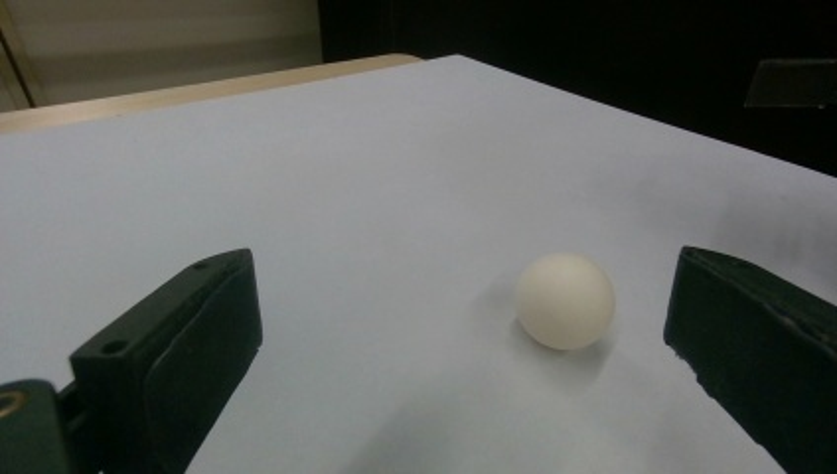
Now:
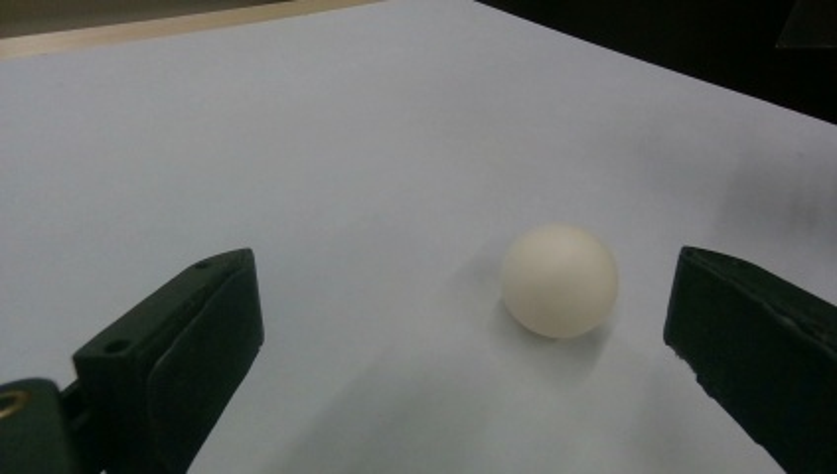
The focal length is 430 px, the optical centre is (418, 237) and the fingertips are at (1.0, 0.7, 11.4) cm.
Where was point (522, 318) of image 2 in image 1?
[534, 333]
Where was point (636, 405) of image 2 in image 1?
[637, 408]
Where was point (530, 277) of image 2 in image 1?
[539, 295]
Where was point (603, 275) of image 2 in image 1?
[602, 293]
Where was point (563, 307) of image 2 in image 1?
[569, 320]
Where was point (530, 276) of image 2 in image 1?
[539, 295]
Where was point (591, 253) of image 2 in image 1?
[592, 275]
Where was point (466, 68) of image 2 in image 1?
[480, 123]
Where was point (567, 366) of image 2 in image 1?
[574, 376]
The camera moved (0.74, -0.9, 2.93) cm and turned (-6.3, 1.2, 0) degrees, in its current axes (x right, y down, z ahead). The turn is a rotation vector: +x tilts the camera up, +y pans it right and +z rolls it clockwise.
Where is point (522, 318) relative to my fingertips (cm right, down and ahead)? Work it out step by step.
Same point in image 1: (534, 333)
Lens distortion: small
Corrected for the turn = (534, 333) rotated by (6.3, -1.2, 0) degrees = (522, 284)
Disparity in y = 284 − 318 = -34 px
Pixels from centre = 284 − 237 = 47 px
Depth = (focal length × move down − pixels from centre × move ahead) / disparity = (430 × (-0.9) − 47 × 2.93) / (-34) = (-387 − 137.71) / (-34) = -524.71 / (-34) = 15.4 cm
Right of the camera = (x − centre x) × depth / focal length = (522 − 418) × 15.4 / 430 = 3.7 cm
Down from the camera = (y − centre y) × depth / focal length = (318 − 237) × 15.4 / 430 = 2.9 cm
Offset = (right, down, depth) − fingertips = (3.7, 2.9, 15.4) − (1.0, 0.7, 11.4) = (2.7, 2.2, 4.0) cm
Would closing now pinch that exact spot? no
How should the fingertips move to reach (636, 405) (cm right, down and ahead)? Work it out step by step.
Same point in image 1: (637, 408)
Lens distortion: small
Corrected for the turn = (637, 408) rotated by (6.3, -1.2, 0) degrees = (618, 354)
Disparity in y = 354 − 405 = -51 px
Pixels from centre = 354 − 237 = 117 px
Depth = (focal length × move down − pixels from centre × move ahead) / disparity = (430 × (-0.9) − 117 × 2.93) / (-51) = (-387 − 342.81) / (-51) = -729.81 / (-51) = 14.3 cm
Right of the camera = (x − centre x) × depth / focal length = (636 − 418) × 14.3 / 430 = 7.2 cm
Down from the camera = (y − centre y) × depth / focal length = (405 − 237) × 14.3 / 430 = 5.6 cm
Offset = (right, down, depth) − fingertips = (7.2, 5.6, 14.3) − (1.0, 0.7, 11.4) = (6.2, 4.9, 2.9) cm
Would closing now pinch that exact spot? no
